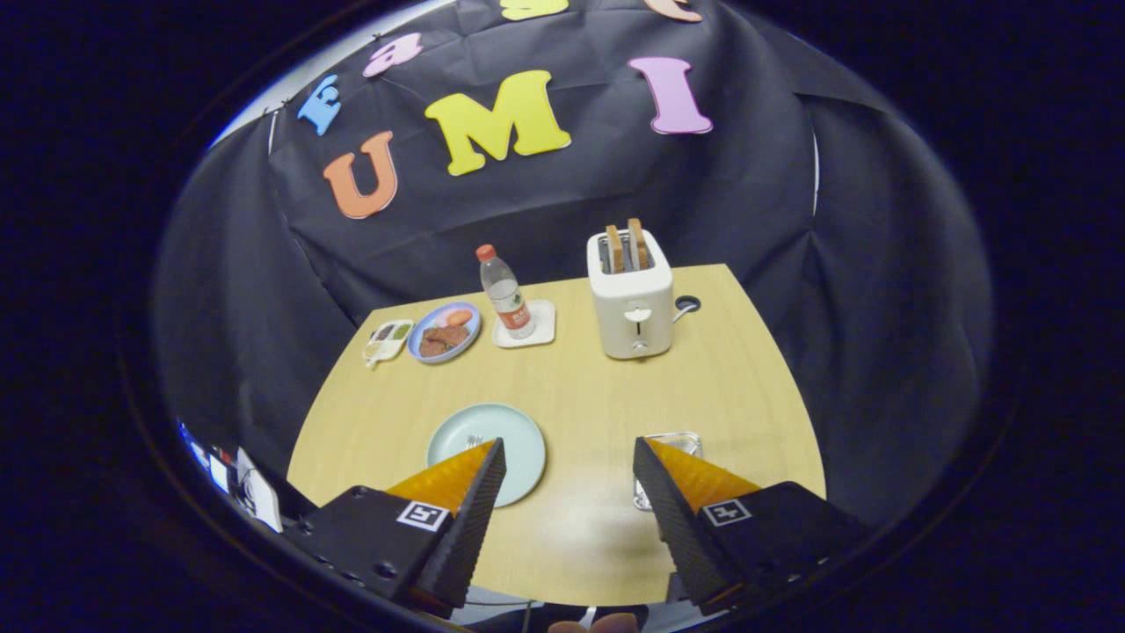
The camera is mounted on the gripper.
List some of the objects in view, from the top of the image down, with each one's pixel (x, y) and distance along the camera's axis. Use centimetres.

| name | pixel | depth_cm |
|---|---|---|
| bread slice | [638, 248] | 41.4 |
| bread slice | [615, 252] | 41.8 |
| plastic bottle | [499, 283] | 48.9 |
| white toaster | [634, 306] | 39.3 |
| brown meat | [454, 335] | 60.8 |
| light blue plate | [524, 444] | 38.8 |

